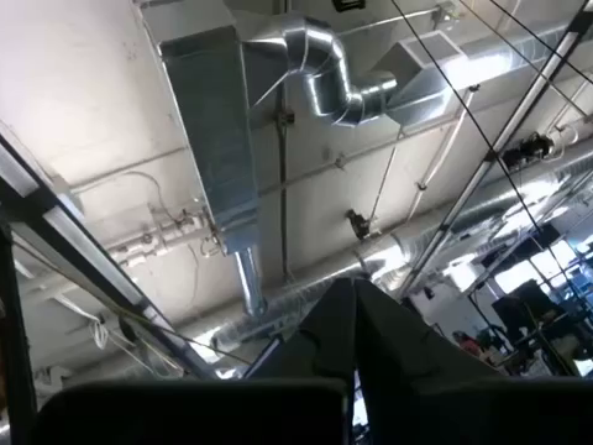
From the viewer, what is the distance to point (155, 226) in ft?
9.651

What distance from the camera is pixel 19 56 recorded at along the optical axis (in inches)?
66.57

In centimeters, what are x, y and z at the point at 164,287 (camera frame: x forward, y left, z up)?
(366.2, 117.2, -58.3)

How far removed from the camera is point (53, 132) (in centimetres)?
202.4

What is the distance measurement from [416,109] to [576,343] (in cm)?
363.7

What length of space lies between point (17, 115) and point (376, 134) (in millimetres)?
2212

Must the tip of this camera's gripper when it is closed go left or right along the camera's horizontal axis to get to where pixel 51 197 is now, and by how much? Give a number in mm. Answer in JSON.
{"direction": "left", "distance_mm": 901}

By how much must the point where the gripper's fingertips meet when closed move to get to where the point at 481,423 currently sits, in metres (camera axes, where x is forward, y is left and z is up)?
(-0.068, -0.003, -0.002)

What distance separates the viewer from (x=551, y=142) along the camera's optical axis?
4295mm

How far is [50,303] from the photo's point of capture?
3.214 meters

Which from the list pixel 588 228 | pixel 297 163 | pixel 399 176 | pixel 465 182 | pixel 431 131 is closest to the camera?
pixel 297 163

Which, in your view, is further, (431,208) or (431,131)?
(431,208)

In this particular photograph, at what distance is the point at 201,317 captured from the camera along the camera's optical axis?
4530 mm

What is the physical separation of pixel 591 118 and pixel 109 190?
190.43 inches

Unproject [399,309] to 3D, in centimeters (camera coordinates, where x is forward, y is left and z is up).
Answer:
(8.3, -2.2, -1.8)

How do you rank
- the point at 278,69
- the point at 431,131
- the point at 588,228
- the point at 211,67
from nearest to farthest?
the point at 211,67 → the point at 278,69 → the point at 431,131 → the point at 588,228

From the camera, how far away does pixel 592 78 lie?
3647 millimetres

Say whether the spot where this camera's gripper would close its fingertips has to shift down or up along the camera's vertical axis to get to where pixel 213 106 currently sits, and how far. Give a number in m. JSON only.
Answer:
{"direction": "up", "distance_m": 0.535}

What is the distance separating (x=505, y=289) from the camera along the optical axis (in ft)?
16.730

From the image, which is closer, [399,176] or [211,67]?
[211,67]

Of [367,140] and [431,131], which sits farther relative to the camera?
[431,131]

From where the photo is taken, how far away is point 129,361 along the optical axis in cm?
455.0

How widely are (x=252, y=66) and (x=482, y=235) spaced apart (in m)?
4.473

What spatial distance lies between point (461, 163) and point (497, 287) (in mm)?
2065

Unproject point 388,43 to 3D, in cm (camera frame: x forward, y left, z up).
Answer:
(245.1, -57.3, 110.3)

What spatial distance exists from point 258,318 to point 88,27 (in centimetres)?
358.9

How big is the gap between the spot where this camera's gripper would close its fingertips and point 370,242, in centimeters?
474.6
